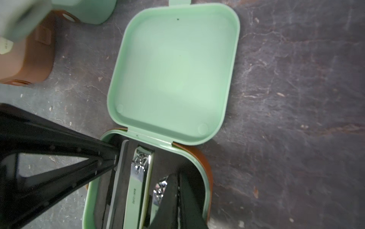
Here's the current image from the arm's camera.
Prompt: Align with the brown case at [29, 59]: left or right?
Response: Left

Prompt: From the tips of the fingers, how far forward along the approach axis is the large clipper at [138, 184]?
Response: Around 0.9 centimeters

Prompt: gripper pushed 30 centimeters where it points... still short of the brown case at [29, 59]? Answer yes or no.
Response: No

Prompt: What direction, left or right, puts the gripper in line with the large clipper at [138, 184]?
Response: Left

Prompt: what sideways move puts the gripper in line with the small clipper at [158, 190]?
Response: Left 1.3 centimeters

